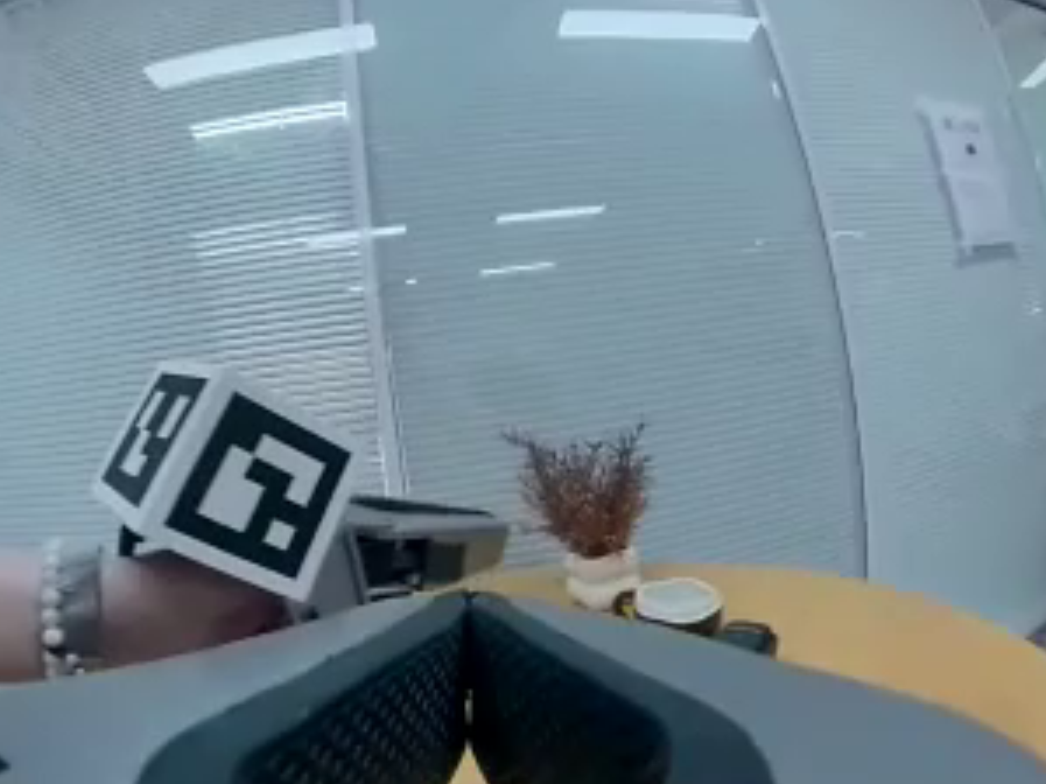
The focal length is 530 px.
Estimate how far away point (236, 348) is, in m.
1.020
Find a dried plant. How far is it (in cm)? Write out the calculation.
Location: (589, 488)
Edge pixels: (522, 495), (648, 488)
Apparent size = sqrt((648 - 522)^2 + (495 - 488)^2) = 126 px
Physical size: about 17.8 cm
Distance from the camera = focal length * physical size / apparent size = 530 * 17.8 / 126 = 74.9 cm
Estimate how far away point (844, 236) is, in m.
1.132
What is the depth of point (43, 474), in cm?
96.4
